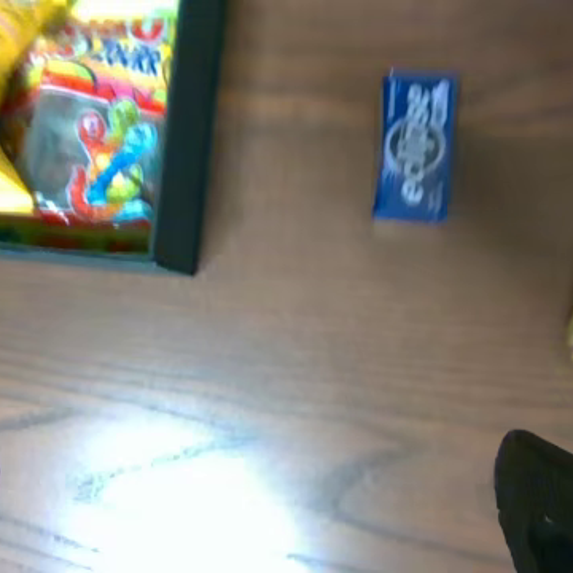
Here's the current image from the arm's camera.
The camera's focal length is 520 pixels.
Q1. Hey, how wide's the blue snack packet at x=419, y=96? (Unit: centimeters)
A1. Approximately 3.6 centimeters

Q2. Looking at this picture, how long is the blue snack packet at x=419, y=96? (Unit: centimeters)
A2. Approximately 7.7 centimeters

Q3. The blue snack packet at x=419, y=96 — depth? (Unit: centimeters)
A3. Approximately 27.2 centimeters

